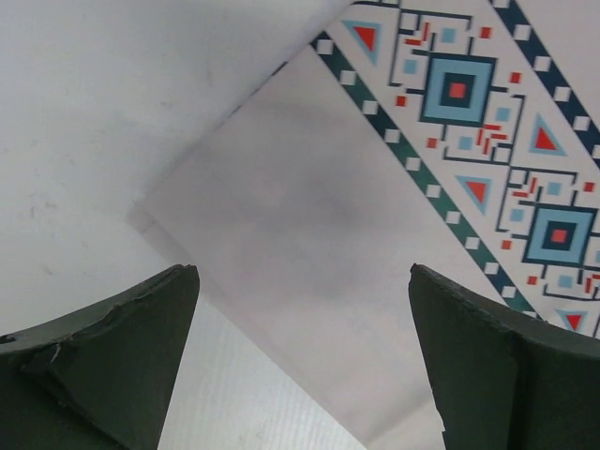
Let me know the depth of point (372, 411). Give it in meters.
~0.226 m

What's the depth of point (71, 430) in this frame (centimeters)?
~7.3 cm

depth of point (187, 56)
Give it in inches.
~7.4 in

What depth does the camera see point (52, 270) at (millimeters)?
~216 mm

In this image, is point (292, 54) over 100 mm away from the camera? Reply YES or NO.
YES

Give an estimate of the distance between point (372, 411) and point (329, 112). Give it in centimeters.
~17.9 cm

